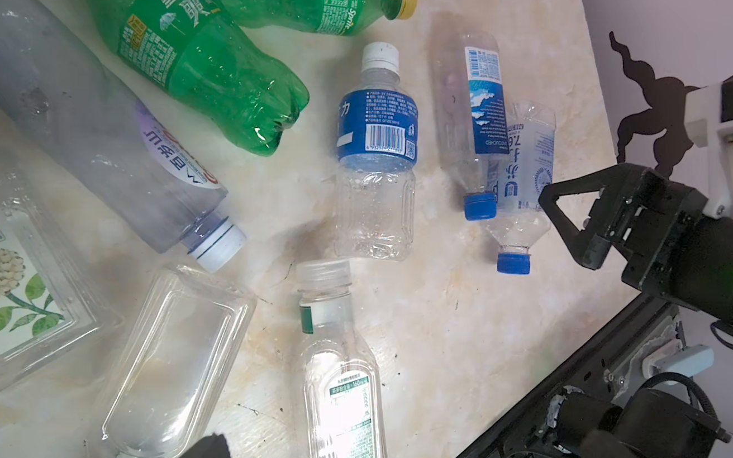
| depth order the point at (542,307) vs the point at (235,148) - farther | the point at (542,307) |
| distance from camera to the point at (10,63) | 21.4 cm |
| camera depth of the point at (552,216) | 27.5 cm |
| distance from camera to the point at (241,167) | 29.3 cm |
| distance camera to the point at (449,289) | 37.1 cm |
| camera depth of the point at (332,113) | 32.7 cm |
